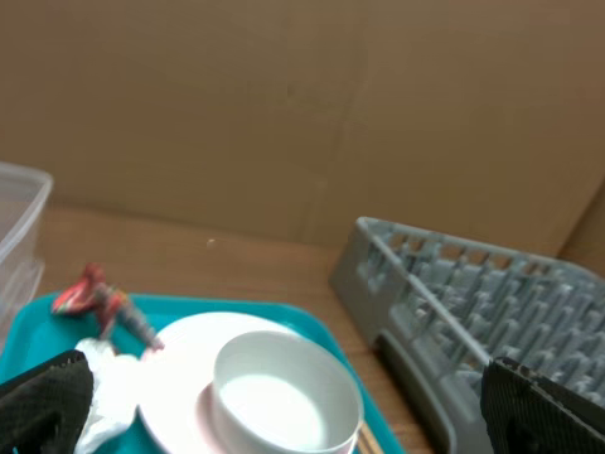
What distance is the spot at (201, 80) from the camera at, in meters? Reply in plain English.
=> Estimated at 0.541 m.
Find the distance between the spot at (277, 247) and the camera. Answer in meters. Reply in plain English.
=> Looks like 0.665 m.
whats closer to the camera the spot at (410, 154) or the spot at (8, 303)
Reply in plain English.
=> The spot at (8, 303) is the nearer one.
